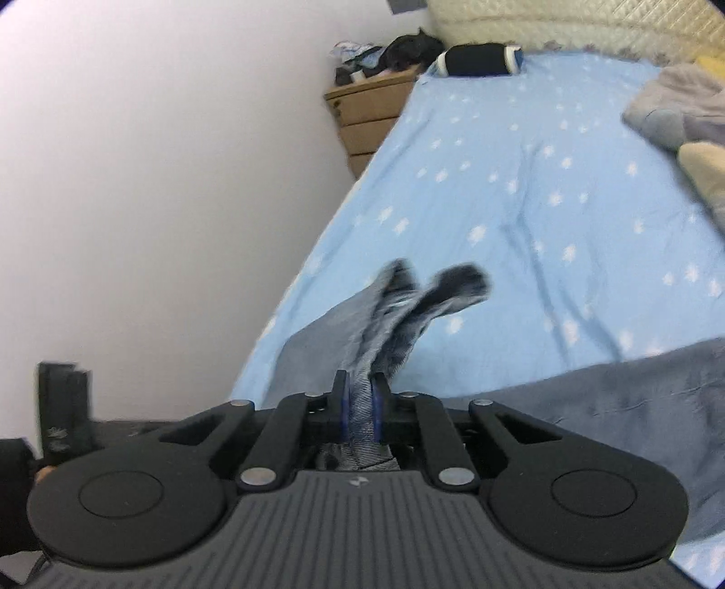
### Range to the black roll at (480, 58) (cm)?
About 86.5 cm from the camera.

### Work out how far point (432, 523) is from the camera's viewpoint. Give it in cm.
Depth: 4.5 cm.

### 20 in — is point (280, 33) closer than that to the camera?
no

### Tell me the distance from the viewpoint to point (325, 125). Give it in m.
Depth: 1.223 m.

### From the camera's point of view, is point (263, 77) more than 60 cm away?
yes

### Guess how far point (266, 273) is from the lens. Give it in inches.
43.0 in or so.

